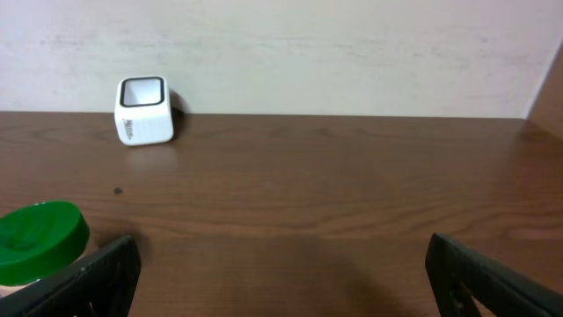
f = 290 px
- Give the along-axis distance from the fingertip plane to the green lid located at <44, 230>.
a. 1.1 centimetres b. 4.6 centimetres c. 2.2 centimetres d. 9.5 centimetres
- d.
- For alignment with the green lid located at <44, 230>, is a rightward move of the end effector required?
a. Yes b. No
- b.
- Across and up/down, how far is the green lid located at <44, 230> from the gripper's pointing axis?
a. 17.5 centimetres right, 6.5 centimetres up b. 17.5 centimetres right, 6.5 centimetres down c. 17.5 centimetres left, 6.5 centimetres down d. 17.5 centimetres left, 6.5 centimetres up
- c.
